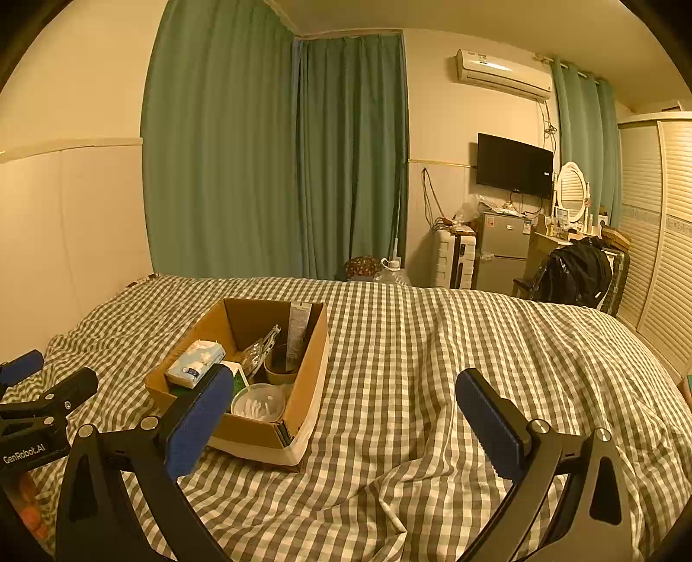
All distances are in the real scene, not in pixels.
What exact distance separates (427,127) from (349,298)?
1923mm

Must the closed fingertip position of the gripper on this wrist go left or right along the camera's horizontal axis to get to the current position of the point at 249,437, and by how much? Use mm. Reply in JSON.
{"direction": "left", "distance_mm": 91}

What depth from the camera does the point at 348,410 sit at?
0.340 metres

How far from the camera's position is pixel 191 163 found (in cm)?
92.0

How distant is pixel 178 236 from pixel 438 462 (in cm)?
112.8

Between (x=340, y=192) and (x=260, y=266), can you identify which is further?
(x=340, y=192)

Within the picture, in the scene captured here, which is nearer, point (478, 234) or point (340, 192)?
point (478, 234)

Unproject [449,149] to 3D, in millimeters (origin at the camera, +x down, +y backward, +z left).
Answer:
(-1137, -1831, -834)

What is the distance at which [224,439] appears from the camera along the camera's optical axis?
0.222 meters

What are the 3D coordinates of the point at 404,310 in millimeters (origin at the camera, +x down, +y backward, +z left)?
(43, -545, -121)

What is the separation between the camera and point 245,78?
112.8 cm

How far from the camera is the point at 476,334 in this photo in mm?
433

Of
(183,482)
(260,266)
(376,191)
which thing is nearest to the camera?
(183,482)

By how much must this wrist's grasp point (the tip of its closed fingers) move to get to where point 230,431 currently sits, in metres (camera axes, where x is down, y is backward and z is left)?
(0.097, -0.081, 0.110)

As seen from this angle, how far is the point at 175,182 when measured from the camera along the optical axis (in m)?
0.855

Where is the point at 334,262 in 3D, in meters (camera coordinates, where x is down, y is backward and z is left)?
(-0.249, -2.443, 0.106)

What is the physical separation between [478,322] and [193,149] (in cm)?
122.8

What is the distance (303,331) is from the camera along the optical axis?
37.8 cm

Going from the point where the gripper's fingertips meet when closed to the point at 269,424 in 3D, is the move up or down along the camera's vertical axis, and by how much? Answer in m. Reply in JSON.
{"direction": "down", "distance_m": 0.077}

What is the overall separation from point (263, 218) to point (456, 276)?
136.2 cm

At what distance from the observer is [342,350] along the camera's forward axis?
1.481 ft

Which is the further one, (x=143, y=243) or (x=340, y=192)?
(x=340, y=192)

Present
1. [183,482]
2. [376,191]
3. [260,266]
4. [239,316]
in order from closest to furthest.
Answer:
1. [183,482]
2. [239,316]
3. [260,266]
4. [376,191]

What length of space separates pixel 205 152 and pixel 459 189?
5.995 ft

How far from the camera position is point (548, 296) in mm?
1045

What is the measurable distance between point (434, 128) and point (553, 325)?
6.395 feet

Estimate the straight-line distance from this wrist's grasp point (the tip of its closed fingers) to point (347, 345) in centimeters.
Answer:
34.0
